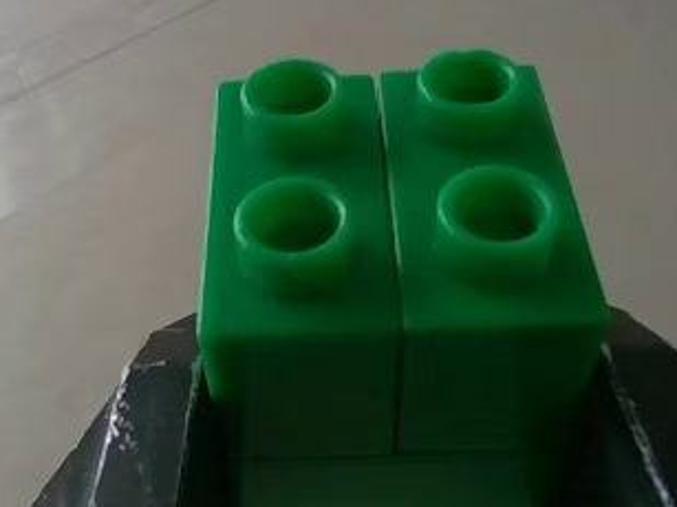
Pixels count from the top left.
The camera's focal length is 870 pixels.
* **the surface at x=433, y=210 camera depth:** 7.7 centimetres
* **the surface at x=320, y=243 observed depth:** 7.7 centimetres
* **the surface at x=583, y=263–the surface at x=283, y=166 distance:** 2.8 centimetres
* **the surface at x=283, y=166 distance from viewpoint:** 8.1 centimetres
